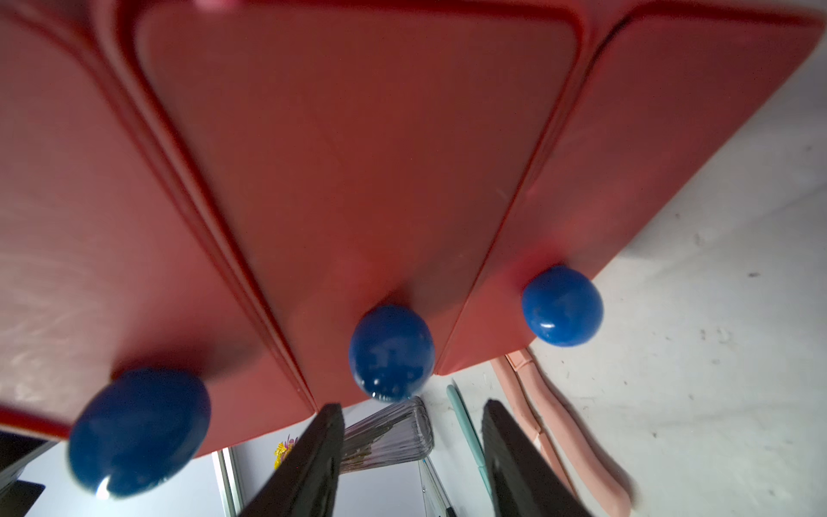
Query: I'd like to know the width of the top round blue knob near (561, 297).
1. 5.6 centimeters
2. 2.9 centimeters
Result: 2. 2.9 centimeters
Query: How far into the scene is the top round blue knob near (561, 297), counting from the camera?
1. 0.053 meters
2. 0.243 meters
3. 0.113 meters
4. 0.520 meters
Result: 3. 0.113 meters
